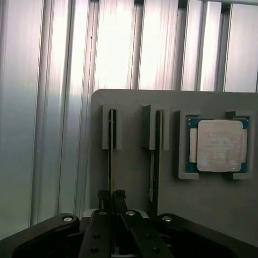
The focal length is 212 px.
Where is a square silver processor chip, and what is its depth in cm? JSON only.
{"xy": [218, 145], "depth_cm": 17.4}
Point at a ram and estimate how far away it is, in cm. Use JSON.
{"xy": [112, 140], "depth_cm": 16.3}
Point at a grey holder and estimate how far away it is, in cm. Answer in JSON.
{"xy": [196, 105], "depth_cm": 18.5}
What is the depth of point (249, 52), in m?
0.19
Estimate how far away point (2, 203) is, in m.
0.19
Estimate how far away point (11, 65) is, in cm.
18.6
